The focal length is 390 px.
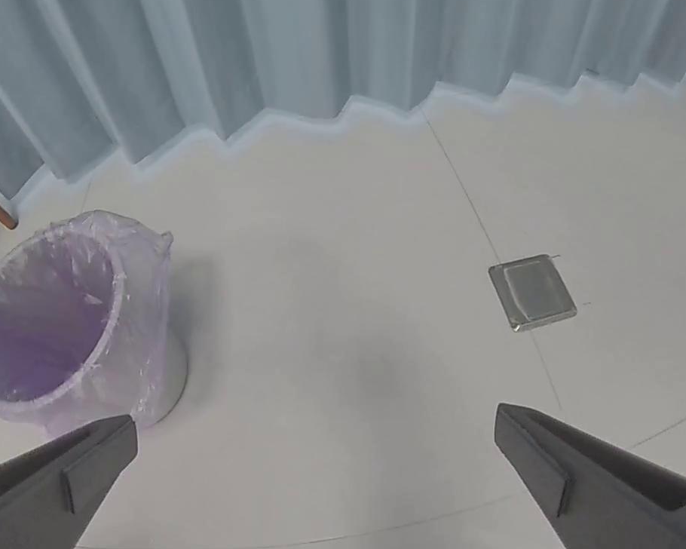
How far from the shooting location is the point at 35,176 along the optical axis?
79.0 cm

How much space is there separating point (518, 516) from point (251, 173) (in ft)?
2.410

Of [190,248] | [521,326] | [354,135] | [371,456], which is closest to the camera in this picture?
[371,456]

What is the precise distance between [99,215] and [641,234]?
2.882 feet

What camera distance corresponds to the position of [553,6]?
25.40 inches

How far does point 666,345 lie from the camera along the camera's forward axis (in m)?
0.528

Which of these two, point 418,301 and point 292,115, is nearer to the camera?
point 418,301

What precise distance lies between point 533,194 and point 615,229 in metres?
0.170

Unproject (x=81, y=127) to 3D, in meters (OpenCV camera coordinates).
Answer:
(-0.588, -0.319, 0.723)

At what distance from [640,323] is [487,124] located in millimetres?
506

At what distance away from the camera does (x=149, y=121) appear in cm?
73.4

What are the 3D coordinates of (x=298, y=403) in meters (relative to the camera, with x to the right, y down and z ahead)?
(-0.062, 0.181, 0.538)

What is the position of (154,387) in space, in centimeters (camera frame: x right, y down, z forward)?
(-20.9, 13.0, 40.4)

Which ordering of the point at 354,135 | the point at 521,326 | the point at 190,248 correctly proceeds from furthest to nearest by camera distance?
the point at 354,135
the point at 190,248
the point at 521,326

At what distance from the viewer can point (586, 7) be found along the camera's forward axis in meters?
0.636

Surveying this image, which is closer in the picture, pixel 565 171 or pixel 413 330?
pixel 413 330

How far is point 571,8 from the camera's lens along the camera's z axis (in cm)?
64.5

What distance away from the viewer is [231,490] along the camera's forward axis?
479 millimetres

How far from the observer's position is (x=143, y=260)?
410 millimetres

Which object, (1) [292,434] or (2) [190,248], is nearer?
(1) [292,434]

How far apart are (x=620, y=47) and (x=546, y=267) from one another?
630mm

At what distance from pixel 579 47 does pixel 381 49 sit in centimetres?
46.7

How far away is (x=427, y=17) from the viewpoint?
0.632 meters
